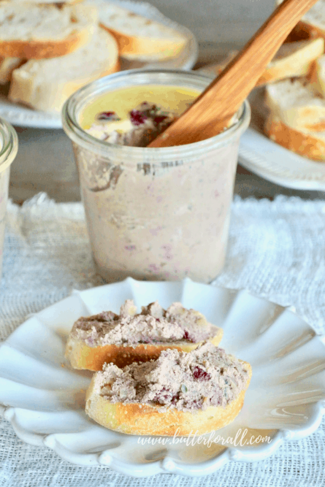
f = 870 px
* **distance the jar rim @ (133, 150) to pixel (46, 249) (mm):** 123
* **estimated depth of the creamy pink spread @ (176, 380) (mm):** 345
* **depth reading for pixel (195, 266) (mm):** 457
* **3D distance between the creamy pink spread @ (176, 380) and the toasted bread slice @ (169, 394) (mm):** 7
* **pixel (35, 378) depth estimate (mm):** 378
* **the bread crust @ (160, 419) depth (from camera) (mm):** 341
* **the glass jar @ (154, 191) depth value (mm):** 418
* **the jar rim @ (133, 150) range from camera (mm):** 405
